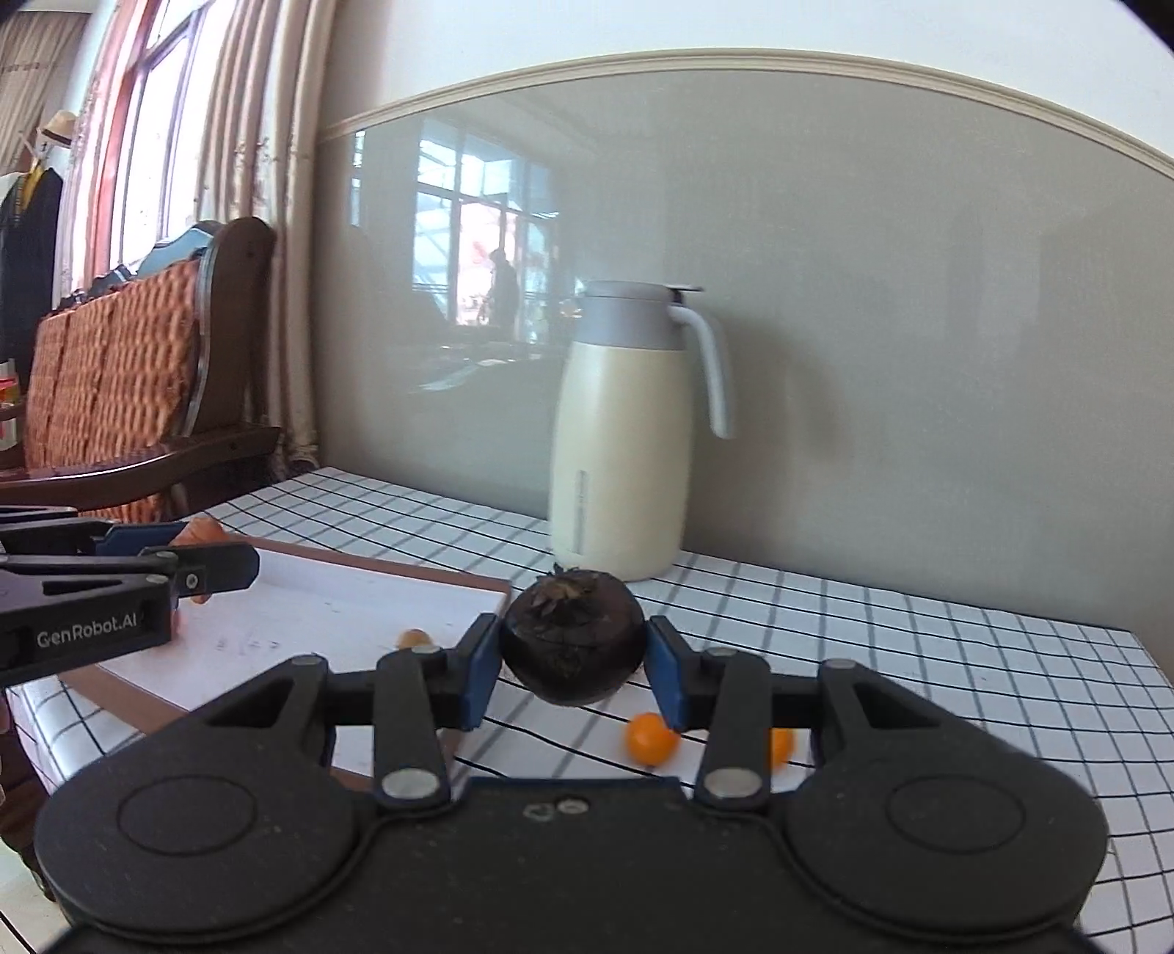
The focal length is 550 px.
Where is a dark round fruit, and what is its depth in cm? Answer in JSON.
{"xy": [572, 634], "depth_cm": 13.3}
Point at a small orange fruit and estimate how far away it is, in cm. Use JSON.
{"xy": [650, 740], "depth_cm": 29.2}
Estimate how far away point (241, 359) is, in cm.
73.3
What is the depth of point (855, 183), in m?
0.440
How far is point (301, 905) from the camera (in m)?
0.035
